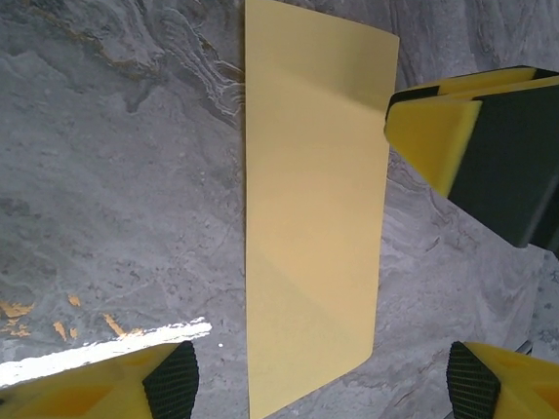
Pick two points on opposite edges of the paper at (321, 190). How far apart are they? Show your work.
Real size ≈ 20.0 cm
Endpoints: (321, 14), (321, 385)
Apparent size = 385 - 14 = 371 px
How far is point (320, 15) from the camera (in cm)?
17.6
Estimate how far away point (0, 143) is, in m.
0.099
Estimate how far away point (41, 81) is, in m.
0.103
